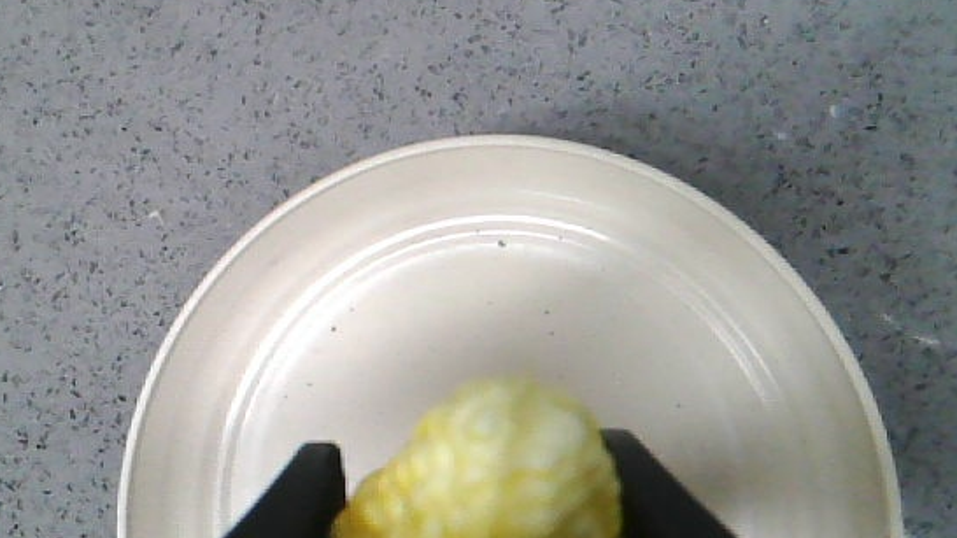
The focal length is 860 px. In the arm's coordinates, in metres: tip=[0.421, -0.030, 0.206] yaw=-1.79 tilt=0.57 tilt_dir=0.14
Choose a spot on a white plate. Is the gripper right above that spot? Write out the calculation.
White plate: pixel (439, 265)
Where the gripper would land: (466, 491)
Offset right in the picture: about -0.029 m
Offset up in the picture: about 0.050 m
Picture right, in the arm's axes = (cos(yaw), sin(yaw)) = (cos(-1.79), sin(-1.79)) = (-0.217, -0.976)
Picture up, in the arm's axes = (-sin(yaw), cos(yaw)) = (0.976, -0.217)
Move = offset right * picture right + offset up * picture up = -0.029 * (-0.217, -0.976) + 0.050 * (0.976, -0.217) = (0.055, 0.017) m
Goal = tip + move = (0.421, -0.030) + (0.055, 0.017) = (0.476, -0.013) m
Length of the move = sqrt(0.055^2 + 0.017^2) = 0.058 m
Lined up (within 0.02 m)? 0.058 >= 0.02, so no
